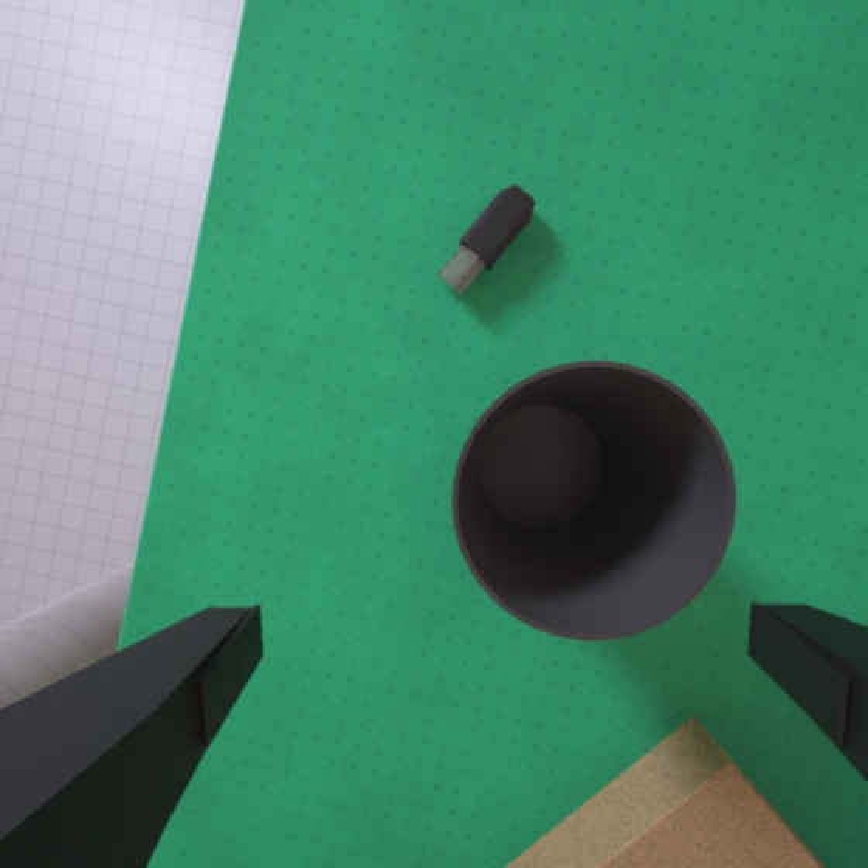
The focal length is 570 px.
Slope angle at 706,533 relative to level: 84 deg
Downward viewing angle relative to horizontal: 87 deg
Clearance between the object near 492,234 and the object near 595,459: 4.9cm
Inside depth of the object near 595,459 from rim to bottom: 8.6cm
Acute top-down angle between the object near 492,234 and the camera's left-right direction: 50 deg
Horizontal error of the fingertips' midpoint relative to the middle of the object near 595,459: 3.2cm
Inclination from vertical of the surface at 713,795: 90 deg
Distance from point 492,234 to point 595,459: 9.9cm
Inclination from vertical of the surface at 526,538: 7 deg
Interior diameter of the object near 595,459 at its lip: 7.1cm
